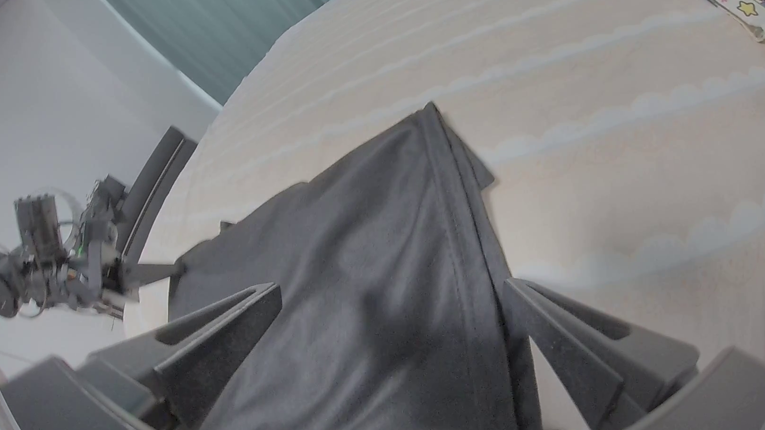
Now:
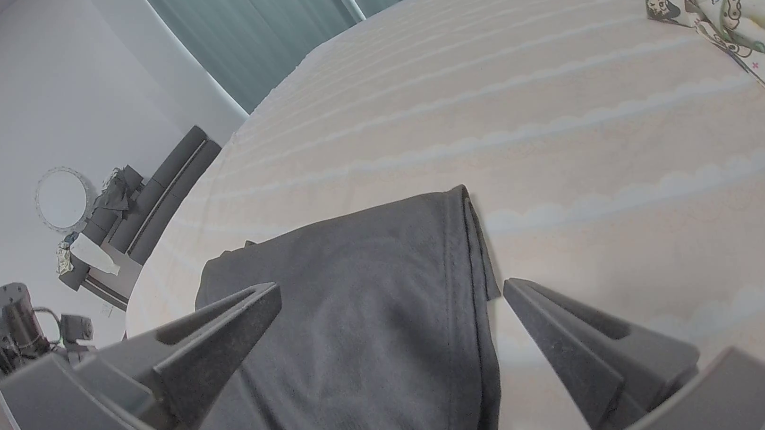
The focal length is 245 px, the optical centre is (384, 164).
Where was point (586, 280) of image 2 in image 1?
[568, 204]
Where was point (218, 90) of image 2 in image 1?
[191, 87]
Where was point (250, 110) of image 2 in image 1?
[224, 102]
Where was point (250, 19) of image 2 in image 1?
[217, 10]
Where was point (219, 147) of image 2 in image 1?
[196, 143]
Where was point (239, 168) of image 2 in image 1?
[216, 156]
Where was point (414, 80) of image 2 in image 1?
[381, 44]
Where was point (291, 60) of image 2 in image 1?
[262, 47]
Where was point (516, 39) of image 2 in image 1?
out of view
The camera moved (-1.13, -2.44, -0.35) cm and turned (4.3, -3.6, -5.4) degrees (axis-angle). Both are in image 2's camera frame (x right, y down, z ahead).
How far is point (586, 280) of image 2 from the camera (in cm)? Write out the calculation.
In image 1: (568, 204)
Lens distortion: too large to triangulate
Depth by eye ≈ 9.7 cm
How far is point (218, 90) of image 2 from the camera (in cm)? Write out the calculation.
In image 1: (191, 87)
Lens distortion: too large to triangulate
Depth by eye ≈ 197.8 cm
